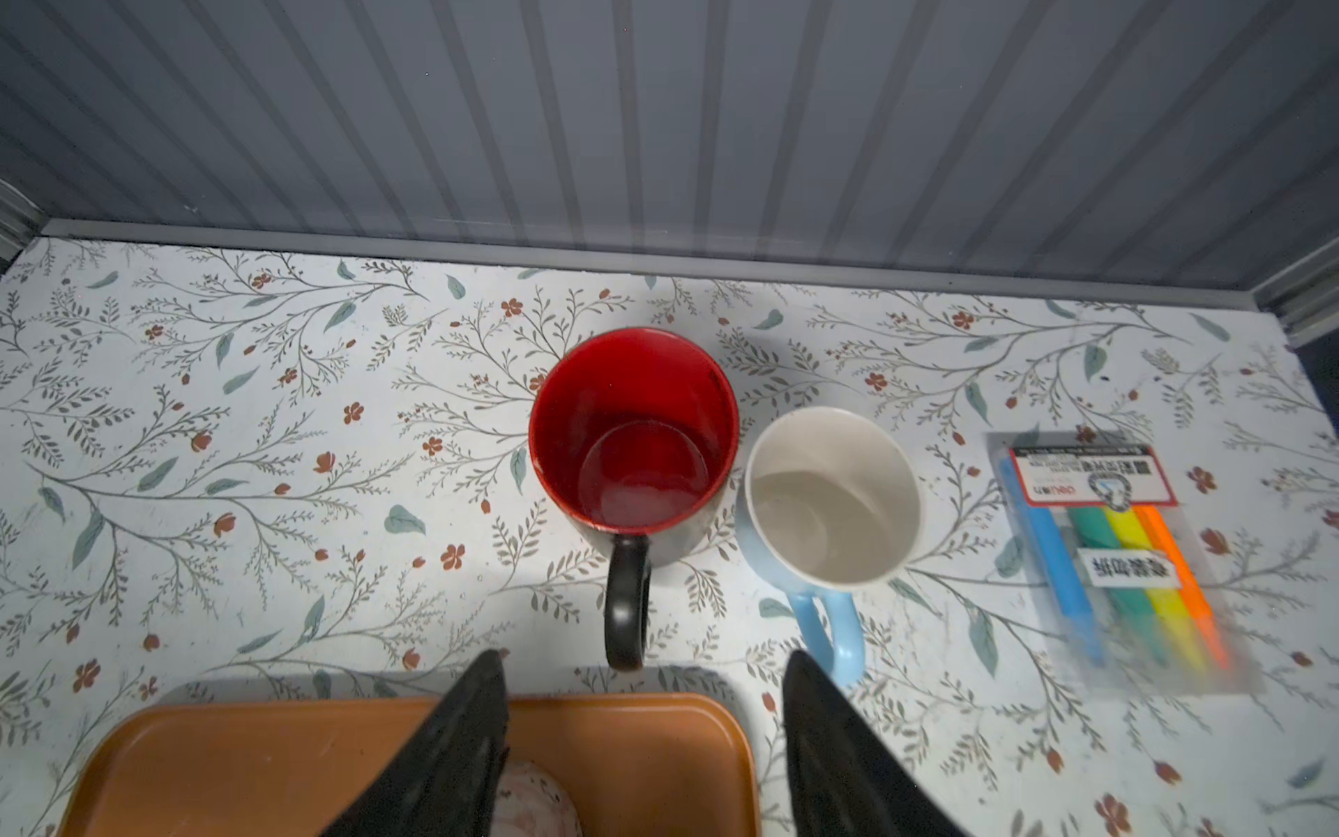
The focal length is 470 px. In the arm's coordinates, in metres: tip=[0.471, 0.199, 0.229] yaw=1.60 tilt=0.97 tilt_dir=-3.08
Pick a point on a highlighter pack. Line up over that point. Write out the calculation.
Highlighter pack: at (1110, 542)
Where the gripper would land: (658, 679)
Offset right in the image ~ 0.278 m
Offset up in the image ~ 0.066 m
Image right, in the arm's axes = (cos(yaw), sin(yaw)) = (cos(1.60), sin(1.60)) = (-0.029, 1.000)
Image up, in the arm's axes = (-sin(yaw), cos(yaw)) = (-1.000, -0.029)
Move = offset right * image right + offset up * image up = 0.278 * (-0.029, 1.000) + 0.066 * (-1.000, -0.029) = (-0.074, 0.276) m
New position = tip + move = (0.471, 0.199) + (-0.074, 0.276) = (0.397, 0.475) m
Length of the move = sqrt((-0.074)**2 + 0.276**2) = 0.286 m
Lined up before moving (within 0.02 m)? 0.286 >= 0.02, so no
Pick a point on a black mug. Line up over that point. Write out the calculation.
Black mug: at (636, 427)
Where the gripper would land: (658, 679)
Offset right in the image ~ -0.013 m
Offset up in the image ~ 0.150 m
Image right, in the arm's axes = (cos(yaw), sin(yaw)) = (cos(1.60), sin(1.60)) = (-0.029, 1.000)
Image up, in the arm's axes = (-sin(yaw), cos(yaw)) = (-1.000, -0.029)
Move = offset right * image right + offset up * image up = -0.013 * (-0.029, 1.000) + 0.150 * (-1.000, -0.029) = (-0.150, -0.017) m
New position = tip + move = (0.471, 0.199) + (-0.150, -0.017) = (0.321, 0.182) m
Length of the move = sqrt((-0.150)**2 + (-0.017)**2) = 0.151 m
Lined up before moving (within 0.02 m)? 0.151 >= 0.02, so no
